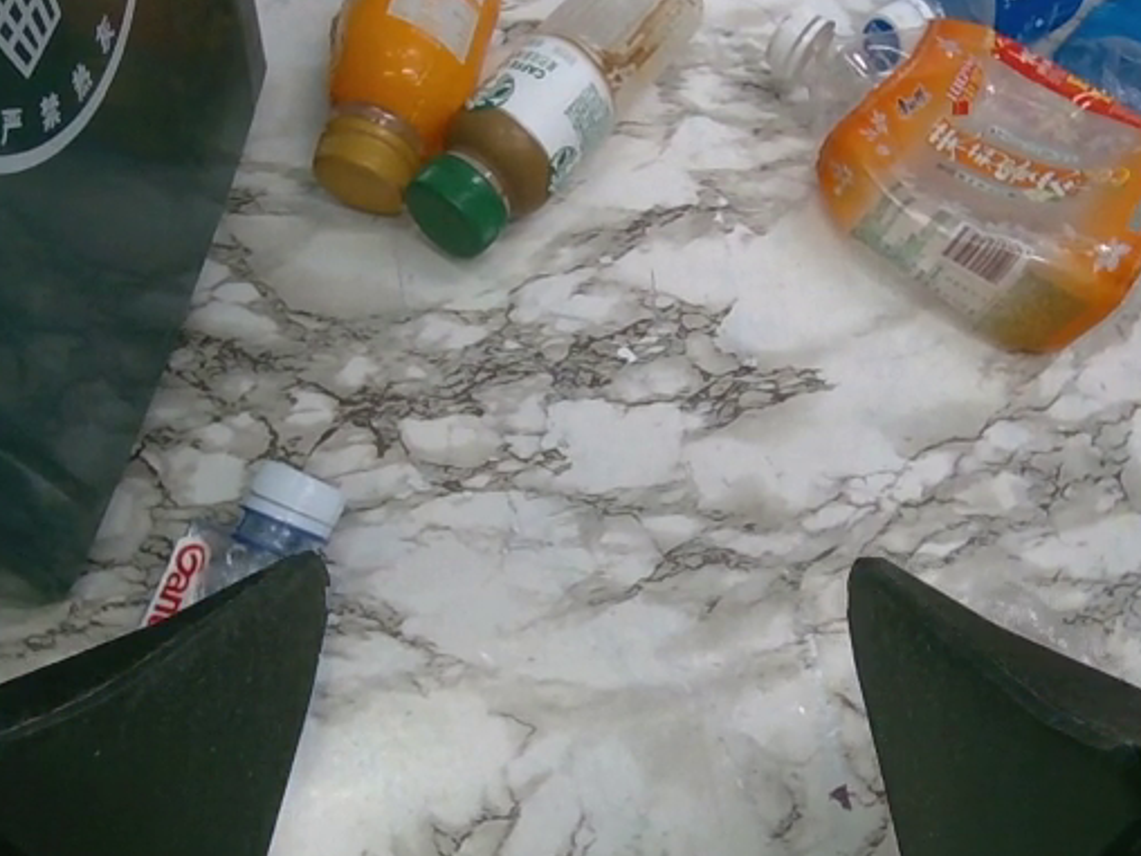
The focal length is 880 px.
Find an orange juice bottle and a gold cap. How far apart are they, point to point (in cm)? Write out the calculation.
Orange juice bottle: at (416, 23), depth ≈ 35.2 cm
Gold cap: at (364, 162), depth ≈ 35.0 cm
Offset in the image plane ≈ 6.1 cm
Depth offset = 35.2 - 35.0 = 0.2 cm
Straight-line distance = sqrt(offset in the image plane^2 + depth offset^2) = sqrt(6.1^2 + 0.2^2) = 6.1 cm
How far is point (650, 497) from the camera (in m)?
0.358
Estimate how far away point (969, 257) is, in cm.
36.6
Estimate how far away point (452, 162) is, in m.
0.347
